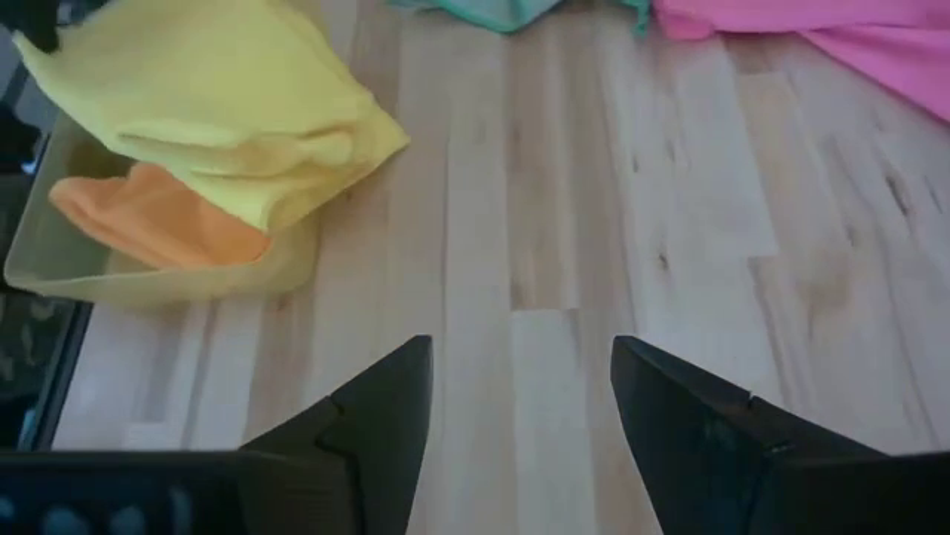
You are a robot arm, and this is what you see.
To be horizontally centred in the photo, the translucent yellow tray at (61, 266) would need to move right.
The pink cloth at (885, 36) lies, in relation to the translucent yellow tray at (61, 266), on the right side of it in the image.
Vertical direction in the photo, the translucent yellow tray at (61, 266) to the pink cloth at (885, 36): up.
